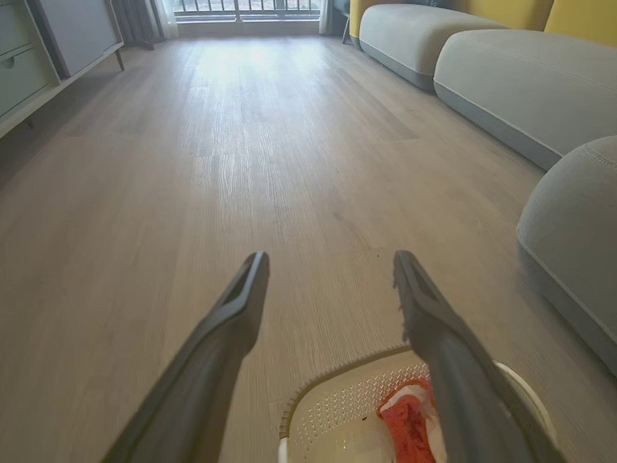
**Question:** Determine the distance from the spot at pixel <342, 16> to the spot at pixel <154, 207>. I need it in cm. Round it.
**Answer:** Roughly 311 centimetres

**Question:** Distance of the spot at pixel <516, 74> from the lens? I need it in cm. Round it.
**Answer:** Roughly 106 centimetres

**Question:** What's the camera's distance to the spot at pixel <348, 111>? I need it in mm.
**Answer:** Roughly 1566 millimetres

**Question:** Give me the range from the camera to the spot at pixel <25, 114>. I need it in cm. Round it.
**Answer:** Roughly 117 centimetres

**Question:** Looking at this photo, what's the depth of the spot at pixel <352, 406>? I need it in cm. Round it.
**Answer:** Roughly 46 centimetres

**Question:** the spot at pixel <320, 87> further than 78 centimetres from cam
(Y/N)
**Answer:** Y

